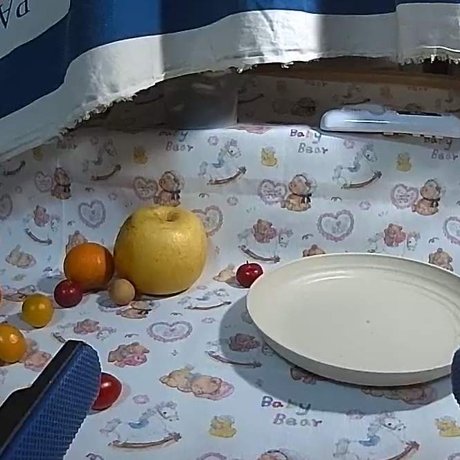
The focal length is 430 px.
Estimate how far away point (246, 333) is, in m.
0.323
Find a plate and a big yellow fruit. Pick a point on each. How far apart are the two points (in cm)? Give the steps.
Plate: at (347, 317), depth ≈ 33.3 cm
Big yellow fruit: at (163, 242), depth ≈ 35.7 cm
Gap in the image plane ≈ 16.5 cm
Depth gap = 35.7 − 33.3 = 2.4 cm
Straight-line distance = √(gap in the image plane² + depth gap²) = √(16.5² + 2.4²) = 16.7 cm
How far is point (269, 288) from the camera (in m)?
0.358
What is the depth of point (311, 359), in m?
0.246
